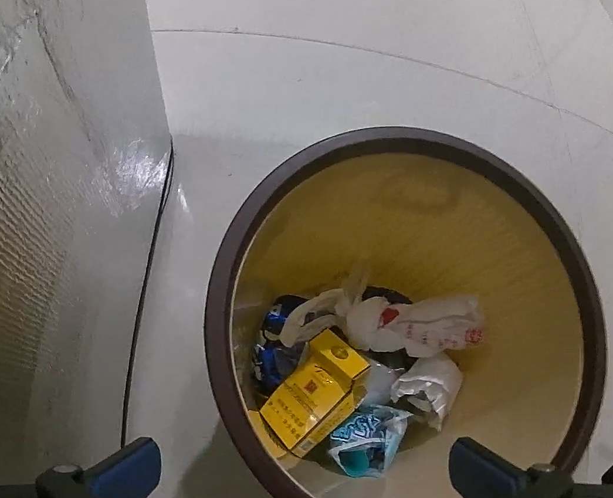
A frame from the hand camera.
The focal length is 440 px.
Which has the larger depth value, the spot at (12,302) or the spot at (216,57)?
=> the spot at (216,57)
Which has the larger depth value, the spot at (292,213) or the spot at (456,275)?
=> the spot at (456,275)
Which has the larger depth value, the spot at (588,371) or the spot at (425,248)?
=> the spot at (425,248)
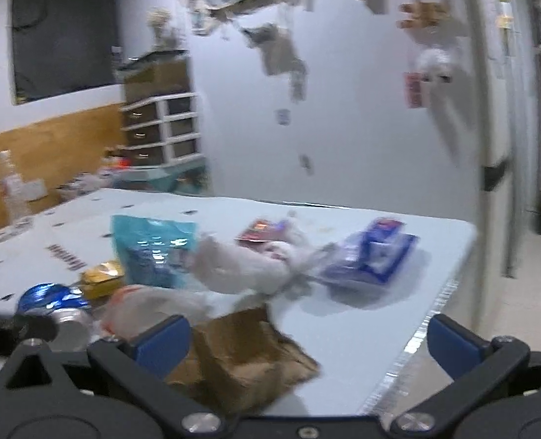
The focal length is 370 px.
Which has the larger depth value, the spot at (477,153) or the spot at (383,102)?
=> the spot at (383,102)
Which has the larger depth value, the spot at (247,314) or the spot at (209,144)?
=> the spot at (209,144)
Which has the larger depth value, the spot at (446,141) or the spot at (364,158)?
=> the spot at (364,158)
